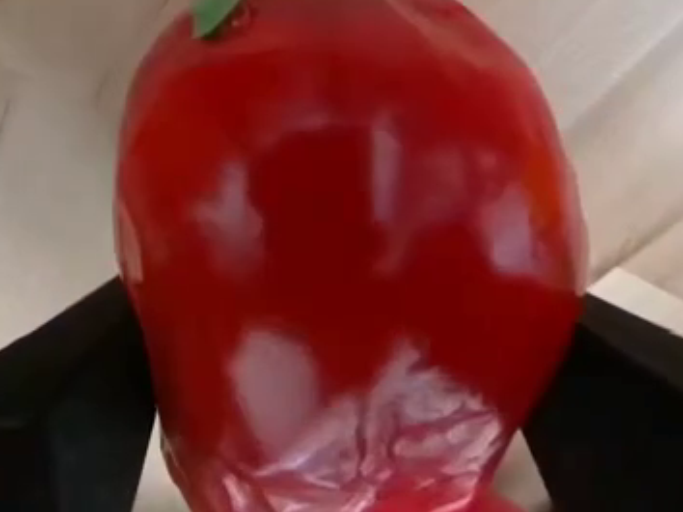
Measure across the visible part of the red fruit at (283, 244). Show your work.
Actual size ≈ 5.7 cm
Edges: (118, 244), (583, 244)
Size in the image = 583 - 118 = 465 px
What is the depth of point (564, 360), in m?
0.080
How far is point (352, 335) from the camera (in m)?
0.069
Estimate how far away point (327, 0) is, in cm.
7.1
